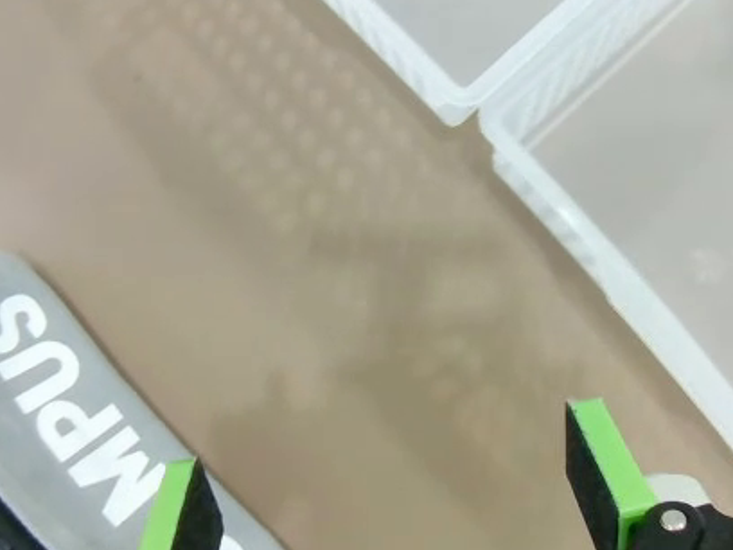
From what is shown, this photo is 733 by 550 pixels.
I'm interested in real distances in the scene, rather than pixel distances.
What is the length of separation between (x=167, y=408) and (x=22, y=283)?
0.265ft

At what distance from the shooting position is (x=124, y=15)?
27.2 cm

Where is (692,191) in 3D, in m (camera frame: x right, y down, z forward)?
(0.147, -0.037, 0.268)

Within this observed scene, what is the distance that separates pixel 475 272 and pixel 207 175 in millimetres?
119

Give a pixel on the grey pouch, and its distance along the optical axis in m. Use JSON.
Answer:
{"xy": [27, 430], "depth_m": 0.202}

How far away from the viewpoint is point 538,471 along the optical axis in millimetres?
262

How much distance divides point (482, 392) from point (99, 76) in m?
0.218

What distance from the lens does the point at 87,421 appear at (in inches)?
8.89

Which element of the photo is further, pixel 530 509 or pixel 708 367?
pixel 530 509

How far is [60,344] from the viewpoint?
0.240 meters

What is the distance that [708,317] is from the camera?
265mm

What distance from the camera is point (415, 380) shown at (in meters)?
0.263

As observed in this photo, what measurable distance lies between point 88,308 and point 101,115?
0.280ft

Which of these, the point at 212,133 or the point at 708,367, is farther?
the point at 212,133

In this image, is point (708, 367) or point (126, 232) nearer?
point (708, 367)

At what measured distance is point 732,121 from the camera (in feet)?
0.886

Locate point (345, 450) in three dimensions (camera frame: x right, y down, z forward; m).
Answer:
(-0.008, 0.072, 0.262)

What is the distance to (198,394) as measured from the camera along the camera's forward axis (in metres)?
0.261
